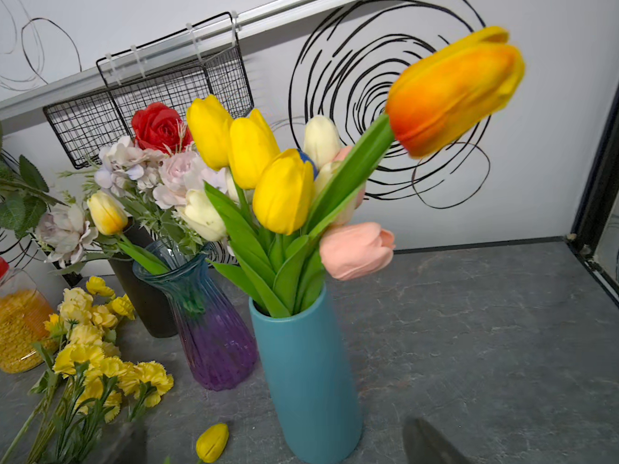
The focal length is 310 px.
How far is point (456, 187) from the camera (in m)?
0.56
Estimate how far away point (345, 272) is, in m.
0.21
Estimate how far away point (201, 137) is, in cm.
20.9
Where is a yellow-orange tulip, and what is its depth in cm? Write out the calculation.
Location: (451, 88)
Opposite edges: (431, 55), (477, 124)
Apparent size = √((477 − 431)² + (124 − 55)²) = 83 px
Actual size ≈ 2.9 cm
Distance from the camera = focal length × actual size ÷ apparent size = 310 × 2.9 ÷ 83 = 10.8 cm
